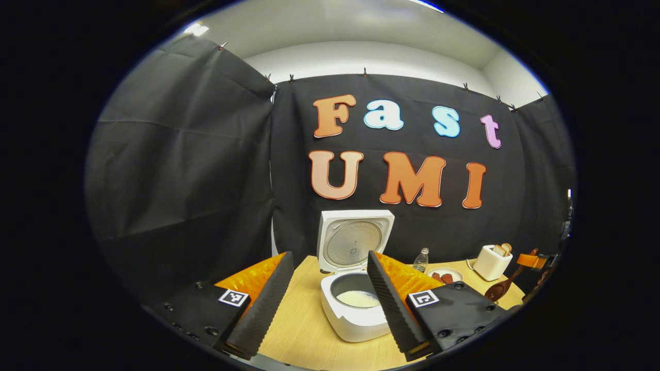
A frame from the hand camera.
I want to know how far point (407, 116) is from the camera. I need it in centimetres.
It's about 80.9 cm away.
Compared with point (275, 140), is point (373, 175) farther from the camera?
no
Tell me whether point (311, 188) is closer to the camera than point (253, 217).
no
